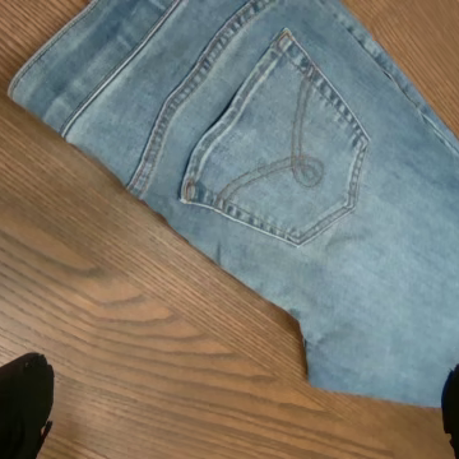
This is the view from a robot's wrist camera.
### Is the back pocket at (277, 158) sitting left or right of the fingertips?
Right

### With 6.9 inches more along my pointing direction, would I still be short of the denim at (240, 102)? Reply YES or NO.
YES

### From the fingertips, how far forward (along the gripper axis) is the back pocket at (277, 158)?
25.6 centimetres

